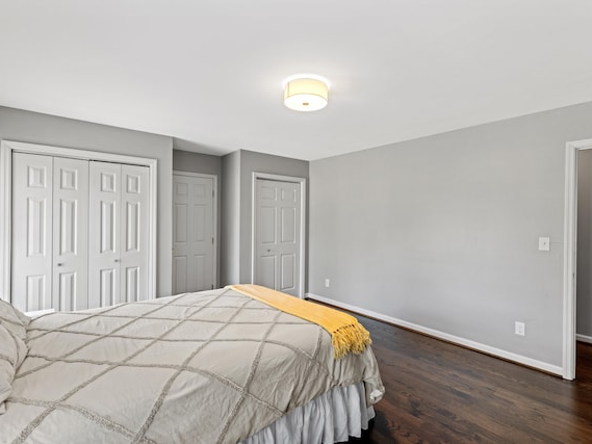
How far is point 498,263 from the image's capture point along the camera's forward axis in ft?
9.88

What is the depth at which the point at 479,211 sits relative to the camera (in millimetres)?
3157

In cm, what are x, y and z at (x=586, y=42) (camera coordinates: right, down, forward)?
(162, -100, 169)

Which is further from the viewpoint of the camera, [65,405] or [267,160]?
[267,160]

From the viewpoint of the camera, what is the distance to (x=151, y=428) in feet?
3.81

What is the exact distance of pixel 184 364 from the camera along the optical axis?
141 cm

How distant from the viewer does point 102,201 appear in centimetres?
335

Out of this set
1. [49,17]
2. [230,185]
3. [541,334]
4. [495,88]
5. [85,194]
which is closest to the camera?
[49,17]

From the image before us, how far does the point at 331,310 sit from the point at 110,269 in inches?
101

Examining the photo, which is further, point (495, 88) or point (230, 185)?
point (230, 185)

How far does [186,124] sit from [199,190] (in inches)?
60.5

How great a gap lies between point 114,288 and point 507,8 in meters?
4.00

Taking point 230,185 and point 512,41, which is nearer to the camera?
point 512,41

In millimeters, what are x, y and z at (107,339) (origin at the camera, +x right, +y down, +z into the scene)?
(-993, 621, 1659)

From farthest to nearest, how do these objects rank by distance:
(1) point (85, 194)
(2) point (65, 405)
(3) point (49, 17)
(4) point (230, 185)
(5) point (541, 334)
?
(4) point (230, 185) → (1) point (85, 194) → (5) point (541, 334) → (3) point (49, 17) → (2) point (65, 405)

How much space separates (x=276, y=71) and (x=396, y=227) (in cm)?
256

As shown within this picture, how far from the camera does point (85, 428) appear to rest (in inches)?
41.7

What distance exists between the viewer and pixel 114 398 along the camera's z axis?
117 centimetres

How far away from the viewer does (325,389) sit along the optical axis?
1.70m

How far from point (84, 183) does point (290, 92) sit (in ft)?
8.06

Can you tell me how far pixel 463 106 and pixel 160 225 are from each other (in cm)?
340

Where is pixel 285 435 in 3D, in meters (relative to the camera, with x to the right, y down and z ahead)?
(-0.05, 1.07, 1.56)

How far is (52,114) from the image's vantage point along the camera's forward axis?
3.06m
